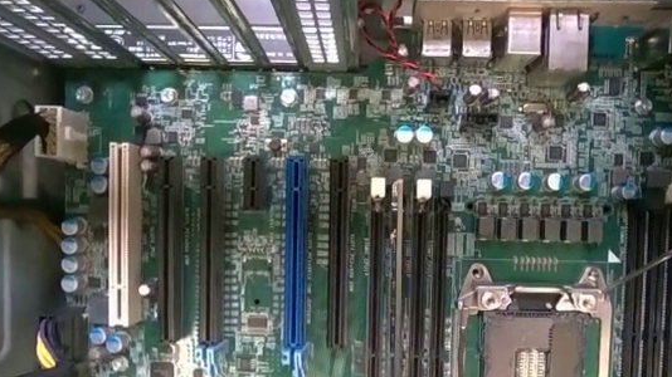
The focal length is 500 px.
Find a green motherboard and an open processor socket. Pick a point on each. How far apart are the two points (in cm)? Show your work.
Green motherboard: pixel (257, 300), depth ≈ 24.4 cm
Open processor socket: pixel (532, 365), depth ≈ 24.2 cm
Offset in the image plane ≈ 13.9 cm
Depth offset = 24.4 - 24.2 = 0.2 cm
Total distance = sqrt(offset in the image plane^2 + depth offset^2) = sqrt(13.9^2 + 0.2^2) = 13.9 cm
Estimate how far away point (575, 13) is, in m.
0.207
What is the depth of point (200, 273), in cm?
23.4
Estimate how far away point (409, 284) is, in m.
0.241
